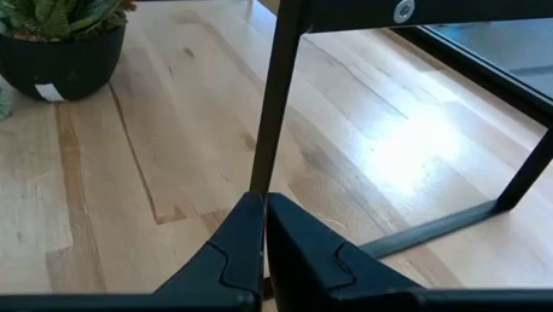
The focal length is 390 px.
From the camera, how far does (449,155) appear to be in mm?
323

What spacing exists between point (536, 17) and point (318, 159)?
16.3 cm

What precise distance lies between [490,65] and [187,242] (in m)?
0.390

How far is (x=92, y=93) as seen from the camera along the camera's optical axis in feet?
0.966

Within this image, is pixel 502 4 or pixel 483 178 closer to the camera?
pixel 502 4

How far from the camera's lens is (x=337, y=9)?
0.098 m

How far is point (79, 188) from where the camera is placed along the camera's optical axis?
221 mm

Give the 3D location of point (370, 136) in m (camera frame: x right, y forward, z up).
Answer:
(0.074, 0.324, 0.016)

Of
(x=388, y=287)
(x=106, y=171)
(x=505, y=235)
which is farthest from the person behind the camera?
(x=505, y=235)

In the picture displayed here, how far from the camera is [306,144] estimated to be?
0.298m

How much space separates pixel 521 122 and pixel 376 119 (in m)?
0.147

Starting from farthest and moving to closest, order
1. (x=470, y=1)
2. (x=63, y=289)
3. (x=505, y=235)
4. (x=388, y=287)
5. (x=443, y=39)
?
(x=443, y=39)
(x=505, y=235)
(x=63, y=289)
(x=470, y=1)
(x=388, y=287)

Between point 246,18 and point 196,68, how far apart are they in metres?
0.144

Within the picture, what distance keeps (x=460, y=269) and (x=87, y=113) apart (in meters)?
0.265

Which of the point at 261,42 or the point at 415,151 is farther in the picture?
the point at 261,42

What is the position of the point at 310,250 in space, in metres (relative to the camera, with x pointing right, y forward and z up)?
(0.006, 0.073, -0.017)

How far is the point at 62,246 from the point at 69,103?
134 millimetres

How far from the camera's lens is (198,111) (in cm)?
30.3

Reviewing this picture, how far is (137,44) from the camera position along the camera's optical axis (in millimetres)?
371

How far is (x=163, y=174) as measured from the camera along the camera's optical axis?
0.798ft

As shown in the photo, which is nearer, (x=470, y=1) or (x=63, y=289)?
(x=470, y=1)

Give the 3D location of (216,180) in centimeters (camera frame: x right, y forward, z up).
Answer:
(-3.9, 24.9, -1.6)

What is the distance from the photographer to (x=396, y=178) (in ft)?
0.946
